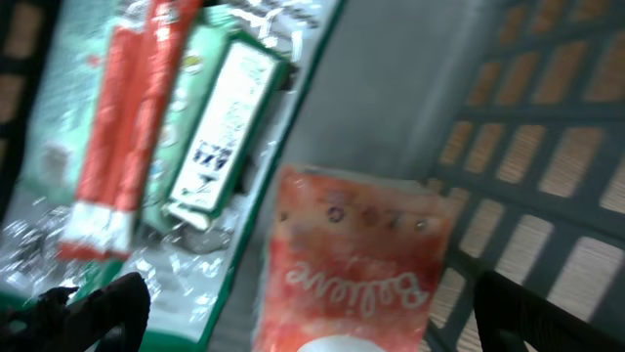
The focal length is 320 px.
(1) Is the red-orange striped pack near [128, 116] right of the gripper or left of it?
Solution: left
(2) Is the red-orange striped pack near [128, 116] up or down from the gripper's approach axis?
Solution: up
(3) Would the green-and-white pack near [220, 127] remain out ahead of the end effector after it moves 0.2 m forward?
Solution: no
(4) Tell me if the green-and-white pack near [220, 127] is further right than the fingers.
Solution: no
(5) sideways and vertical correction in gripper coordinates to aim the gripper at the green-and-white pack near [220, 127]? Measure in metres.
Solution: 0.045 left, 0.025 up
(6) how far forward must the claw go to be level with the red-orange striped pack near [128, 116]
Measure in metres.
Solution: 0.073
